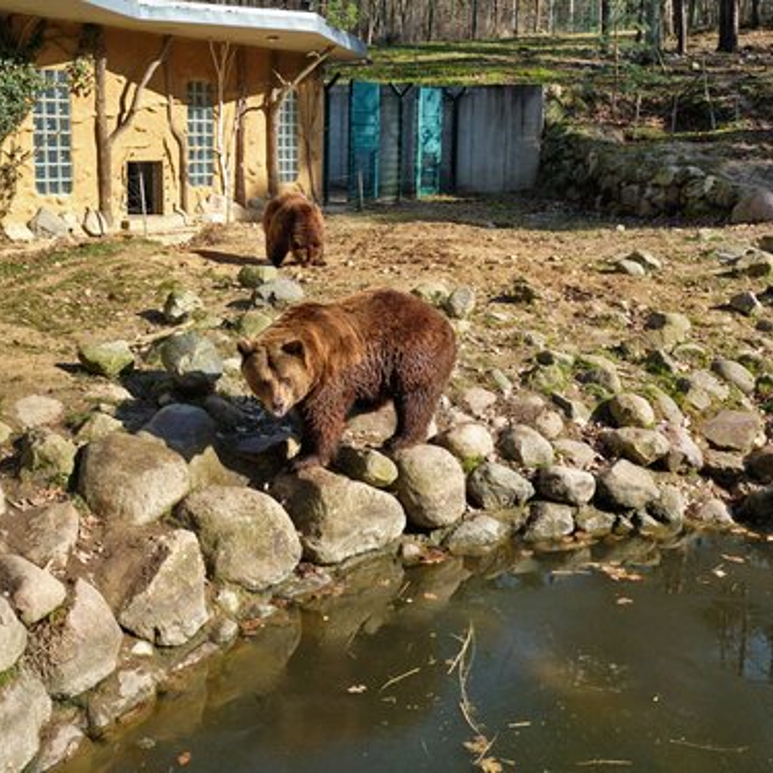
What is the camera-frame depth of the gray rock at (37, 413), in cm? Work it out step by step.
Opposite edges: (12, 414), (64, 406)
Actual size parallel to the image plane ≈ 35.0 cm
Size in pixels = √((64 − 12)² + (414 − 406)²) = 53 px
Focal length ≈ 1060 px
Distance = focal length × actual size / size in pixels = 1060 × 35.0 / 53 = 700.0 cm
